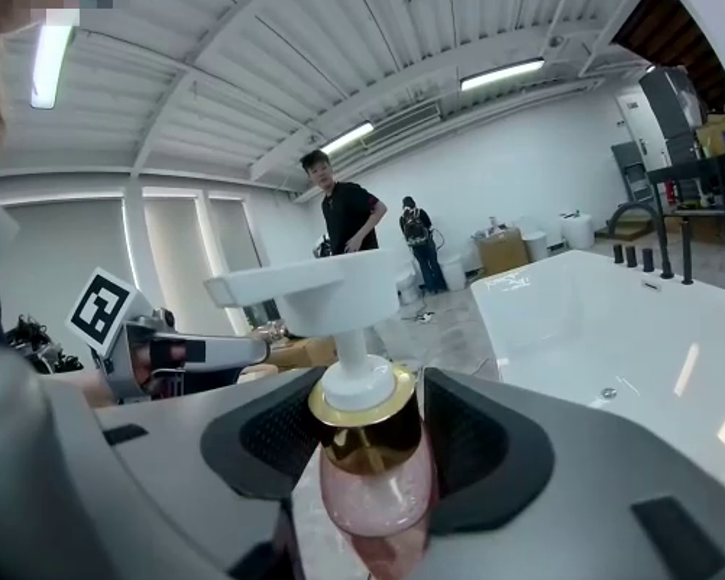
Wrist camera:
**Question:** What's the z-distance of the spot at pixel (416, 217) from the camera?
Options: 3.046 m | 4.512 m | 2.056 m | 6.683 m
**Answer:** 3.046 m

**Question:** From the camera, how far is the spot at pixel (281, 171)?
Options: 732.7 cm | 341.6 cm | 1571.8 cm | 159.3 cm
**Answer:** 341.6 cm

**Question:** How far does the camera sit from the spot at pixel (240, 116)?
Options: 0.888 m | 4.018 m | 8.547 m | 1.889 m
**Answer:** 1.889 m

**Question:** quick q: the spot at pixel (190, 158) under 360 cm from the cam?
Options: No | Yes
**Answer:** Yes

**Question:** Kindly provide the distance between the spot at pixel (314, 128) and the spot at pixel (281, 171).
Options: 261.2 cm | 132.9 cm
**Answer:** 132.9 cm

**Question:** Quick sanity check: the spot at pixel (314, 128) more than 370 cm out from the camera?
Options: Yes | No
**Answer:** No

